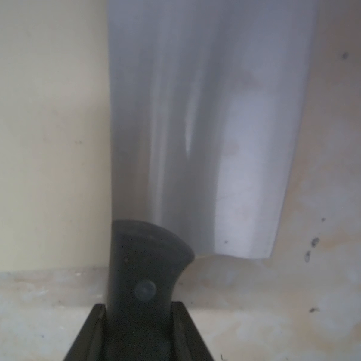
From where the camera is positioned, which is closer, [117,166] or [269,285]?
[117,166]

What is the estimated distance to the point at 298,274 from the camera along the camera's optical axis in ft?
0.356

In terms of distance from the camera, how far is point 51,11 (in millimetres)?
58

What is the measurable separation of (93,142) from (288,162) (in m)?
0.077

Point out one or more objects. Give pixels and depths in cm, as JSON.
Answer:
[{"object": "knife", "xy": [200, 125], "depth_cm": 8.1}]

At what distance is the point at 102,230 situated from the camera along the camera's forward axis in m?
0.080

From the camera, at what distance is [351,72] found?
0.088 meters

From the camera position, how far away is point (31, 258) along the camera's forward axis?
7.6cm

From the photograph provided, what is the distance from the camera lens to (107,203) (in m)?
0.077

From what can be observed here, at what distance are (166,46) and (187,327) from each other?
94 millimetres

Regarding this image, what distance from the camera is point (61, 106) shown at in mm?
65

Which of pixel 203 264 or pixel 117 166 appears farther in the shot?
pixel 203 264

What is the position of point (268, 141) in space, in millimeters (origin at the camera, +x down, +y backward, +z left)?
(-14, -88, -32)

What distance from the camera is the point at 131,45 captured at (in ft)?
0.223

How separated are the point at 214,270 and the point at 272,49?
0.277 feet

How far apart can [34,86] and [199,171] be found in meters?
0.067

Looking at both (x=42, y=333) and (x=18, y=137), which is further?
(x=42, y=333)

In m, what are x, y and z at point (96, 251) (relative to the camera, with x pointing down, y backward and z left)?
(0.029, -0.081, 0.037)
